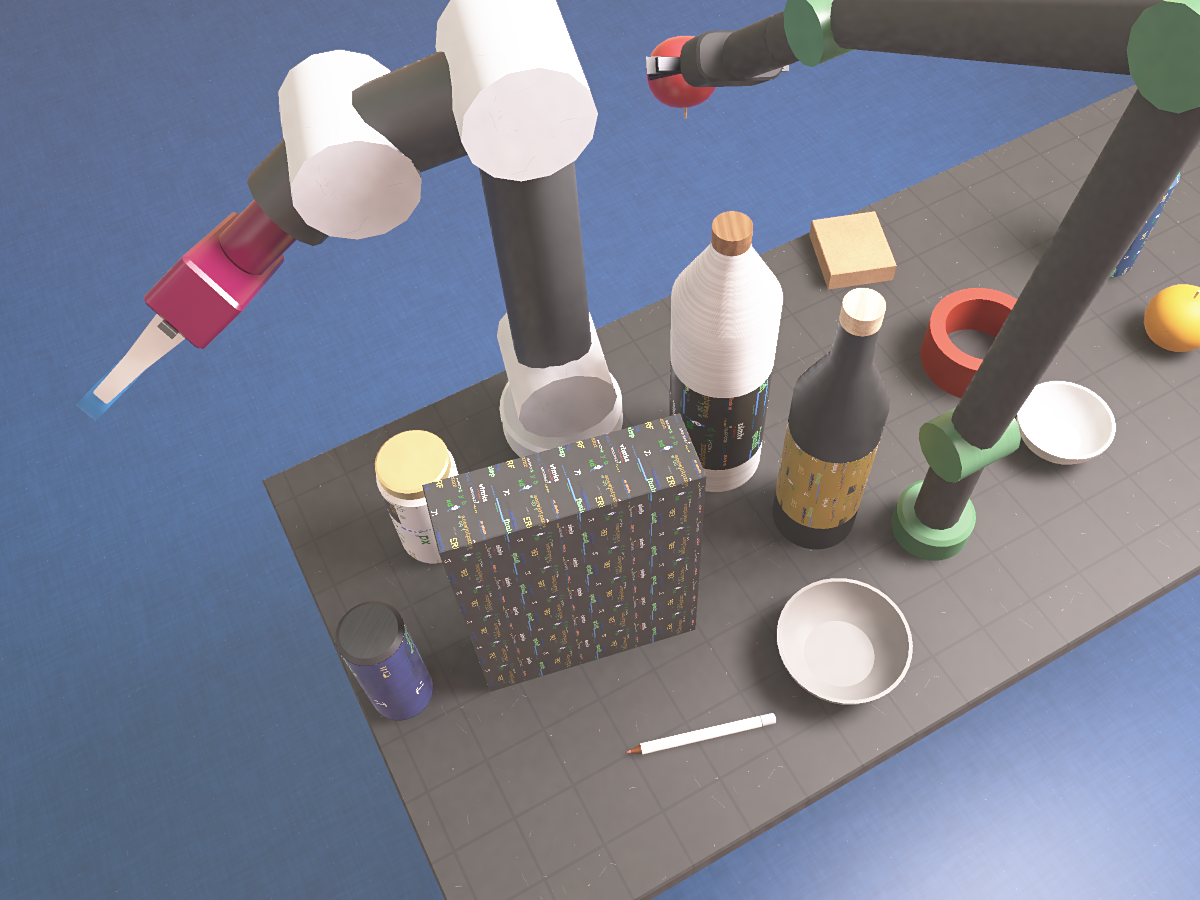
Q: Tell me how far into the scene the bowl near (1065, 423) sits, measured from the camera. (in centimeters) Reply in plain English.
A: The scene depth at the bowl near (1065, 423) is 105.6 centimetres.
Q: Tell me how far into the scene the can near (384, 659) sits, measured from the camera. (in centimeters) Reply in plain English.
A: The scene depth at the can near (384, 659) is 82.2 centimetres.
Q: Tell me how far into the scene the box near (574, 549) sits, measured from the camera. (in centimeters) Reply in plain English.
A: The scene depth at the box near (574, 549) is 77.2 centimetres.
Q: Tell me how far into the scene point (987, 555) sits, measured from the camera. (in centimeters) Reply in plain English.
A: The scene depth at point (987, 555) is 98.9 centimetres.
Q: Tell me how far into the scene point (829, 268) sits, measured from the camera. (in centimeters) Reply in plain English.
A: The scene depth at point (829, 268) is 114.8 centimetres.
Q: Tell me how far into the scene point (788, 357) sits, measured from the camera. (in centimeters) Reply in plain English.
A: The scene depth at point (788, 357) is 111.8 centimetres.
